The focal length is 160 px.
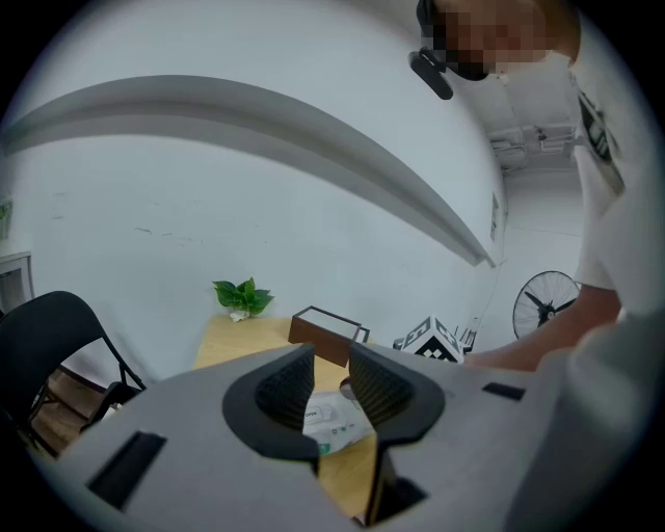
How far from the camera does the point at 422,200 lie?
0.83m

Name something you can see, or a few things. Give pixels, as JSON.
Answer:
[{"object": "pack", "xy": [338, 422]}]

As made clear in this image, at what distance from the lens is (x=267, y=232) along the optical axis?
547 millimetres

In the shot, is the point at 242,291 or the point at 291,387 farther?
the point at 242,291

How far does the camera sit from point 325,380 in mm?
352

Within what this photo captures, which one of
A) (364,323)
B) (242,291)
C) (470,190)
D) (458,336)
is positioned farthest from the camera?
(458,336)

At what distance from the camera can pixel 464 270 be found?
1.42 meters

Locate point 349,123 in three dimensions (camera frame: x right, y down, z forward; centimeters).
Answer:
(5.9, -49.3, 43.1)

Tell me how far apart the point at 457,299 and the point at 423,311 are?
751 mm

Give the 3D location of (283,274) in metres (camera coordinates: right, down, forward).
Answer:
(-0.195, 0.038, 0.600)

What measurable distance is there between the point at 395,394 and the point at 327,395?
29.7cm

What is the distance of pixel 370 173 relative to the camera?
69.0 cm

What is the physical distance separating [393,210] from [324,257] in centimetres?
46.8

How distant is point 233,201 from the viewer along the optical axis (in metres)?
0.47

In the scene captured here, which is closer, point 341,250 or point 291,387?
point 291,387

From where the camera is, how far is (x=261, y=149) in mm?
474

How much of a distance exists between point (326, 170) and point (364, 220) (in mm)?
282

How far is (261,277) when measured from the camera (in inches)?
22.30
